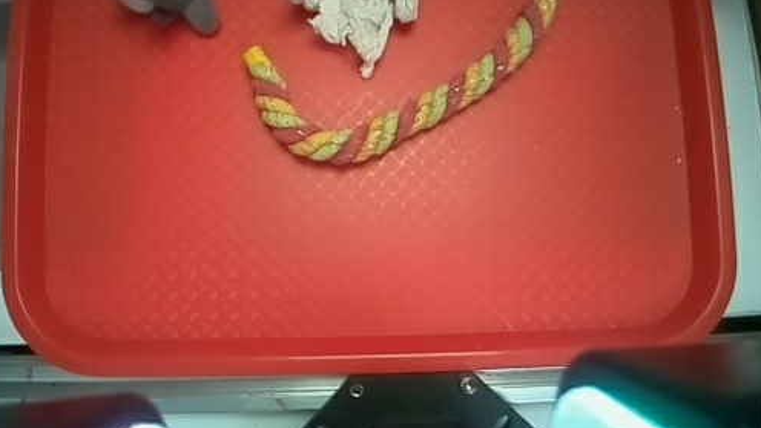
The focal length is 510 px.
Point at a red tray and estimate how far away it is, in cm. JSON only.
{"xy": [370, 287], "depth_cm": 28.0}
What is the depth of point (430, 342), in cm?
27.4
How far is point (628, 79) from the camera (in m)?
0.288
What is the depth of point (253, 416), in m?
0.278
